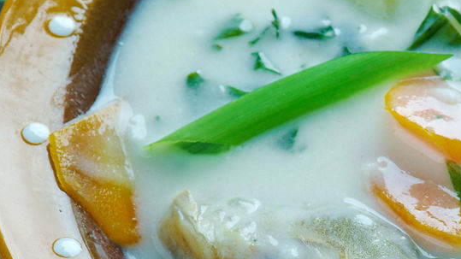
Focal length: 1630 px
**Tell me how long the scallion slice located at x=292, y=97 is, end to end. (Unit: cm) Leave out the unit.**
6.1

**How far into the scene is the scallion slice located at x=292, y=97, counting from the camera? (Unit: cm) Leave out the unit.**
31.5

